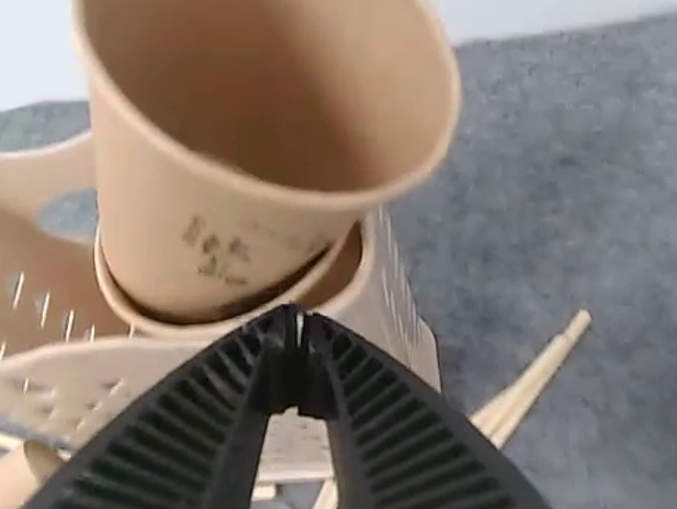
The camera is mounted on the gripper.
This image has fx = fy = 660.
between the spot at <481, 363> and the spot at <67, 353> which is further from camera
The spot at <481, 363>, I'd say.
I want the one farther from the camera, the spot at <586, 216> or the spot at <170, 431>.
My answer is the spot at <586, 216>.
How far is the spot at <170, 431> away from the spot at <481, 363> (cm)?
Close to 23.3 centimeters.
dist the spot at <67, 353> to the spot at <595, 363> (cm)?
Approximately 22.2 centimeters.
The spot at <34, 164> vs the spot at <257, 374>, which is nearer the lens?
The closer one is the spot at <257, 374>.
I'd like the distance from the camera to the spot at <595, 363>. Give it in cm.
Approximately 29.7 centimeters.
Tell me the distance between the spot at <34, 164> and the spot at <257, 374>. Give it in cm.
Somewhere around 15.6 centimeters.
